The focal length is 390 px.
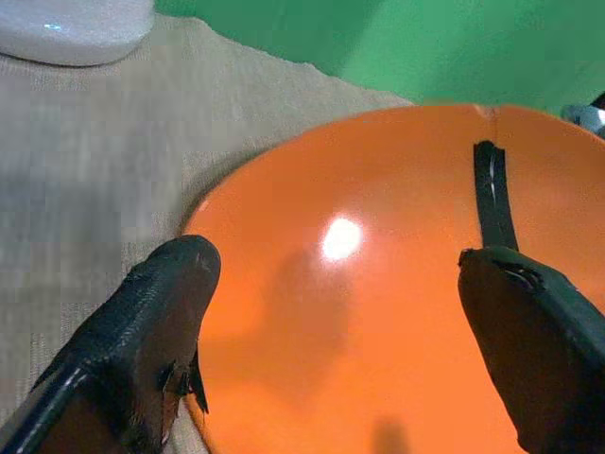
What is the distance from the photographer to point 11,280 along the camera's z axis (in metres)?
0.108

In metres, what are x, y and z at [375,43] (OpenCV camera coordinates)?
(0.058, -0.153, 0.324)

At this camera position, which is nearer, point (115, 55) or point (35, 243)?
point (35, 243)

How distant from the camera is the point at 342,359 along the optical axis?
13.8cm

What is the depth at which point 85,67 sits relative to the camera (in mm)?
175

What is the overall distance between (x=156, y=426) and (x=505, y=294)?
0.073 m

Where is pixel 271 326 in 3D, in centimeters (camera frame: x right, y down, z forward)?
(-1.2, 3.4, 13.1)

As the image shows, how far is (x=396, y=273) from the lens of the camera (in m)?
0.170

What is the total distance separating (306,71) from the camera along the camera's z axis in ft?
1.004

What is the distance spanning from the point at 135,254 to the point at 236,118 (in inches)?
4.28

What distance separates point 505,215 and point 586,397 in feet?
0.481

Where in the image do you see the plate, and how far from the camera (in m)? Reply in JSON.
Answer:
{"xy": [358, 313], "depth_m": 0.154}

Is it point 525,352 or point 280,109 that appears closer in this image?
point 525,352

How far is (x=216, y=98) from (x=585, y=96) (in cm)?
49.7

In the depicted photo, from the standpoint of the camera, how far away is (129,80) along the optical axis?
7.43 inches

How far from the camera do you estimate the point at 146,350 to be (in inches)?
2.51

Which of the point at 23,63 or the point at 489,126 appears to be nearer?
the point at 23,63

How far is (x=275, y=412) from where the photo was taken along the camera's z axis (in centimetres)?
11.1
